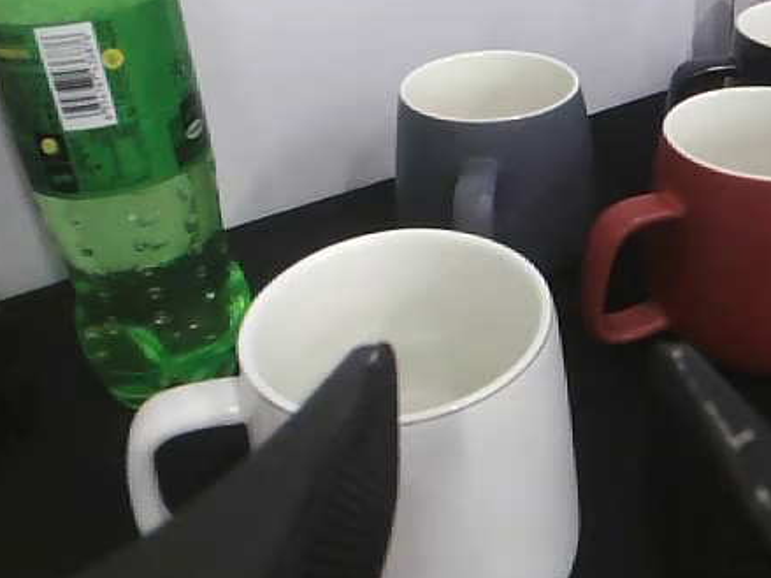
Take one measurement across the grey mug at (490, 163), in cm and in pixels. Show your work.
Physical size ≈ 8.4 cm
Opposite edges: (396, 163), (592, 163)
Size in the image = 592 − 396 = 196 px
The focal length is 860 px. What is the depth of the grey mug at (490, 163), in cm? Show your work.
Distance from the camera = focal length × physical size / size in the image = 860 × 8.4 / 196 = 36.9 cm
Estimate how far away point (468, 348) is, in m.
0.250
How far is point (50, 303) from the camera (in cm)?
38.6
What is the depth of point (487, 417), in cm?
19.9
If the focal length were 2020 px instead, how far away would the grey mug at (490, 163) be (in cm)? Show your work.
Distance from the camera = focal length × physical size / size in the image = 2020 × 8.4 / 196 = 86.6 cm
